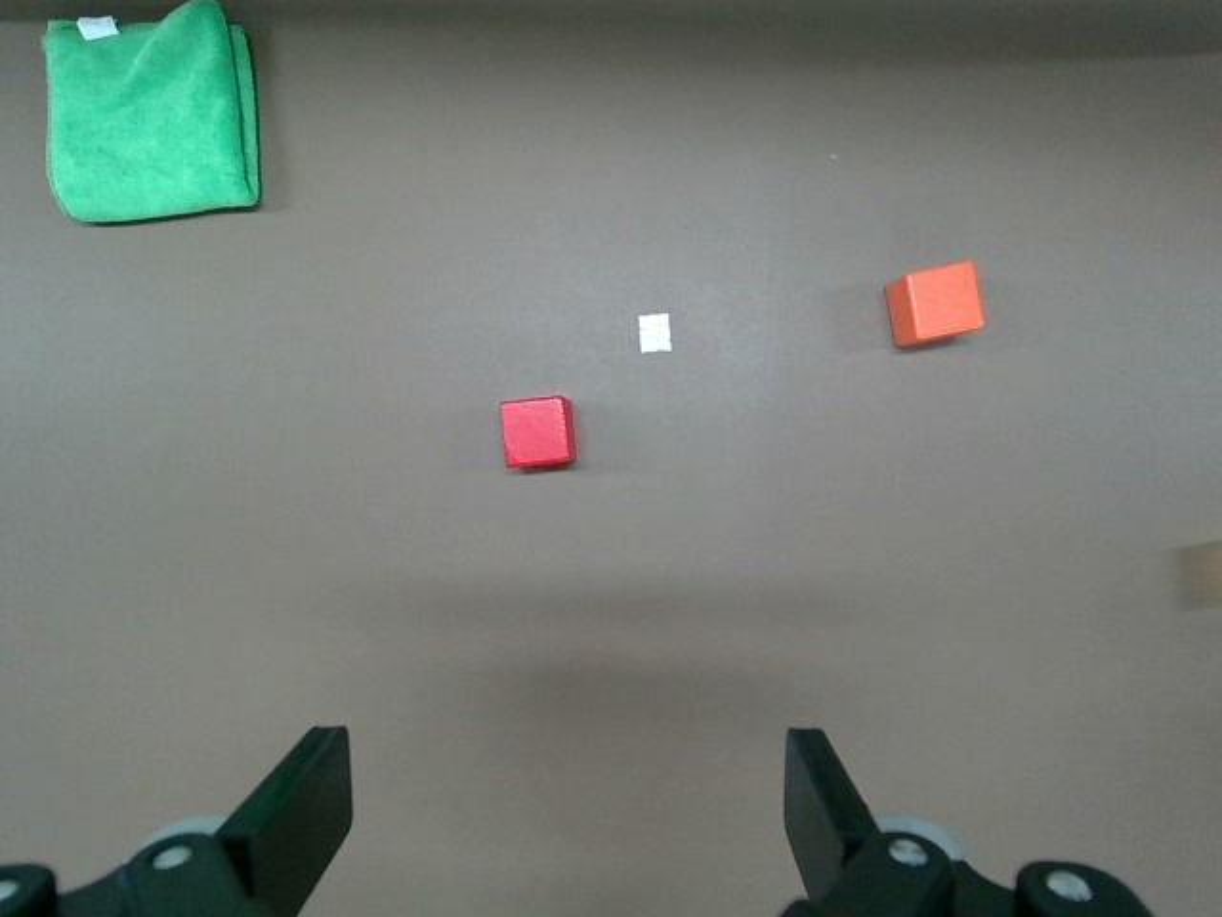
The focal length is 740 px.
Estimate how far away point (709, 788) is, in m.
0.605
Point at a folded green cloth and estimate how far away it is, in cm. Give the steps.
Position in the image: (153, 113)
Edges: (49, 124), (255, 101)
Size in pixels = √((255 − 49)² + (124 − 101)²) = 207 px
Real size ≈ 16.4 cm
Depth = focal length × real size ÷ size in pixels = 740 × 16.4 ÷ 207 = 58.6 cm
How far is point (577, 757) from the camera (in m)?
0.609
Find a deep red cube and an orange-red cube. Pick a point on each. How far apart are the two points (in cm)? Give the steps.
Deep red cube: at (537, 434), depth ≈ 55.1 cm
Orange-red cube: at (934, 304), depth ≈ 53.3 cm
Difference across the image ≈ 30.3 cm
Depth difference = 55.1 − 53.3 = 1.8 cm
Straight-line distance = √(difference across the image² + depth difference²) = √(30.3² + 1.8²) = 30.4 cm
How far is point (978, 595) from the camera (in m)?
0.588
